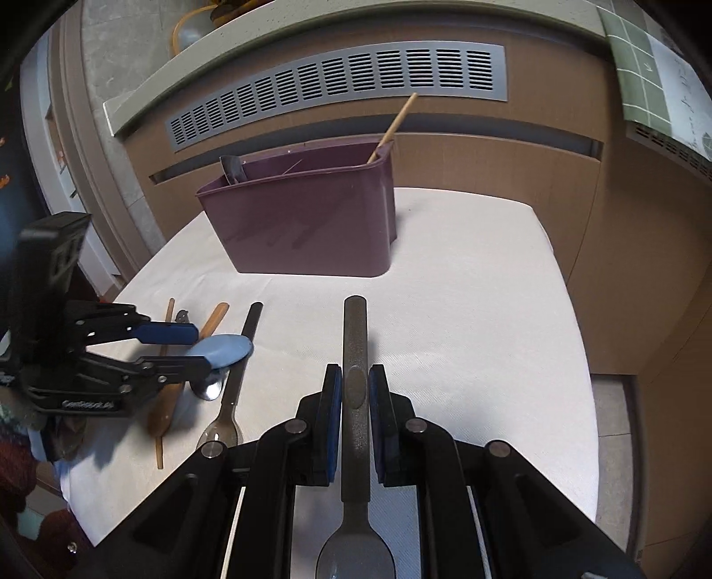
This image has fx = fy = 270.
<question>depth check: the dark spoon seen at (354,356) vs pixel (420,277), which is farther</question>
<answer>pixel (420,277)</answer>
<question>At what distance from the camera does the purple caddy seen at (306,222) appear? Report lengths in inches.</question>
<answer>roughly 9 in</answer>
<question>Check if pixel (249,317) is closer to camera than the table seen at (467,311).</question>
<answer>no</answer>
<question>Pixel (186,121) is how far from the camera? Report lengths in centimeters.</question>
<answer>roughly 36 cm</answer>
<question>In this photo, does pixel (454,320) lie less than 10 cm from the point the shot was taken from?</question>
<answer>no</answer>
